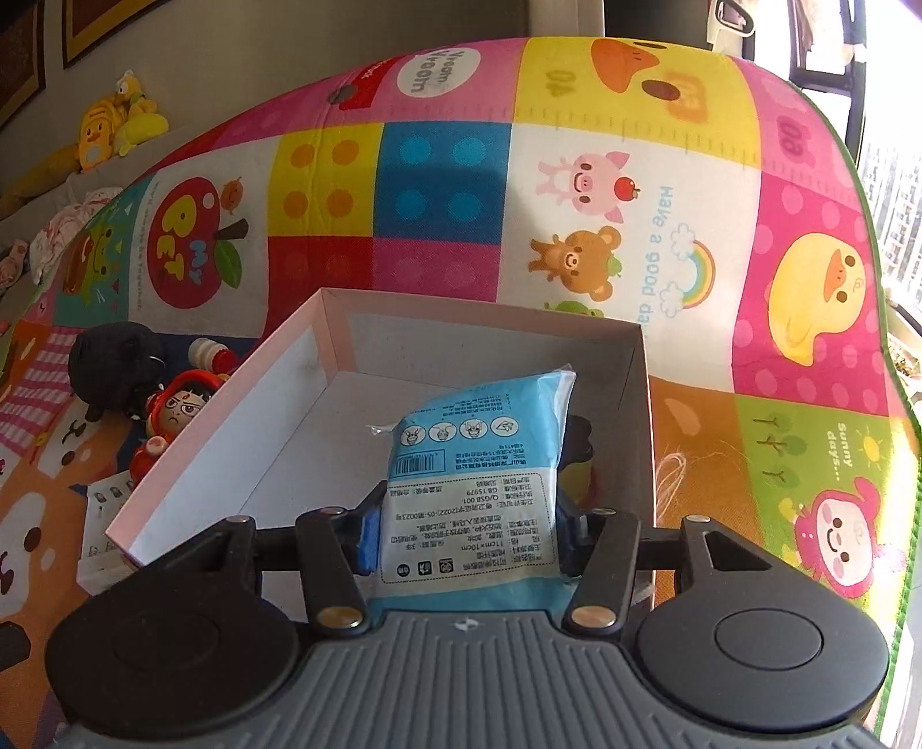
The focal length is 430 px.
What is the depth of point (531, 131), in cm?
27.4
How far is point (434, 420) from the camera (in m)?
0.133
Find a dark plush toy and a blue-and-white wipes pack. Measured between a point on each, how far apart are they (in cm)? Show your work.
Dark plush toy: pixel (116, 365), depth ≈ 24.2 cm
Blue-and-white wipes pack: pixel (468, 539), depth ≈ 10.4 cm
Gap in the image plane ≈ 26.6 cm
Depth gap = 24.2 - 10.4 = 13.8 cm
Distance = sqrt(gap in the image plane^2 + depth gap^2) = sqrt(26.6^2 + 13.8^2) = 30.0 cm
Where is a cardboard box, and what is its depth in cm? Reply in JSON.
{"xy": [283, 443], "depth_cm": 24.2}
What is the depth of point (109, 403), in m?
0.247
